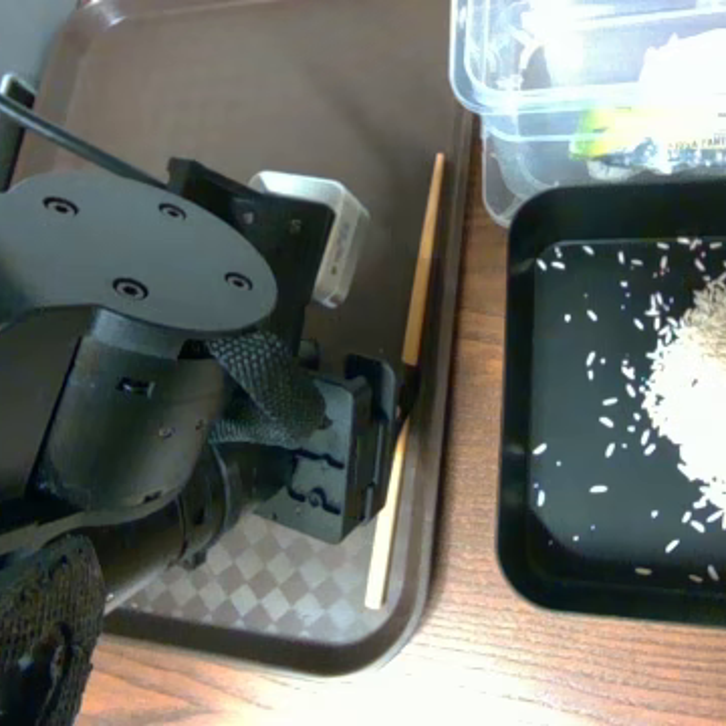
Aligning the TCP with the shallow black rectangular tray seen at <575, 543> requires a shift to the right.
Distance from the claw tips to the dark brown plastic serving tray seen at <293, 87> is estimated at 38 cm.
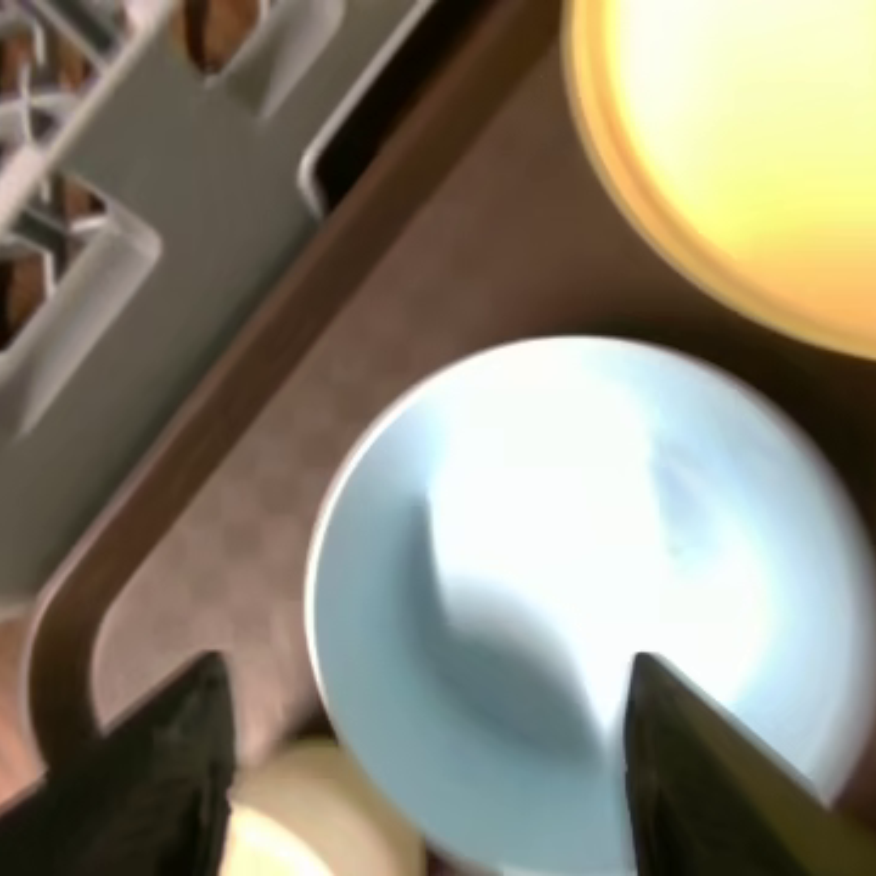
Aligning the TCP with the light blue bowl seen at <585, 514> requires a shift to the right.
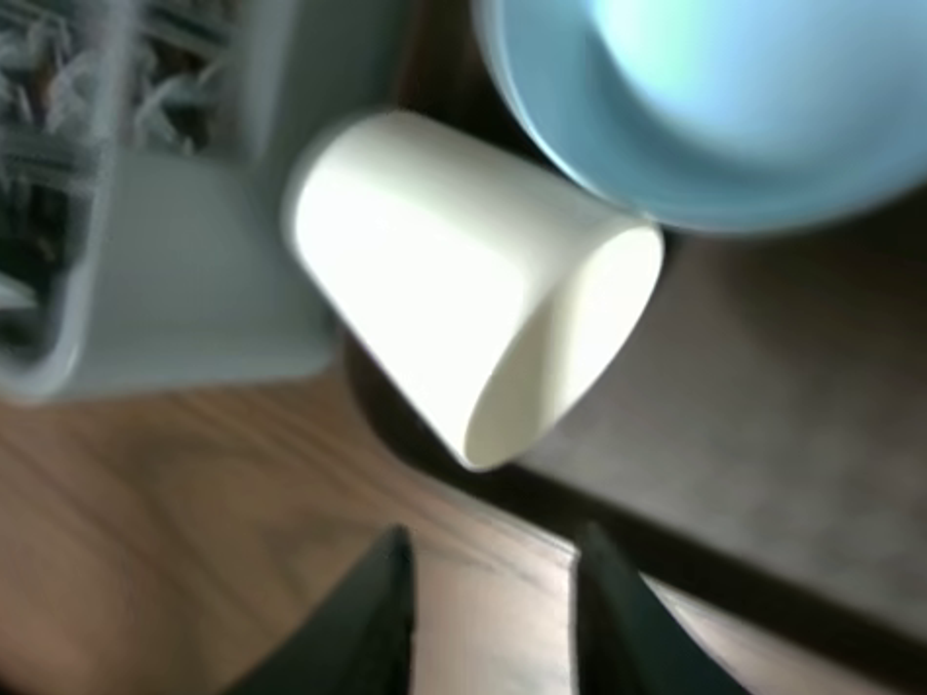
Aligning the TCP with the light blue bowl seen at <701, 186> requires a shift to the right.
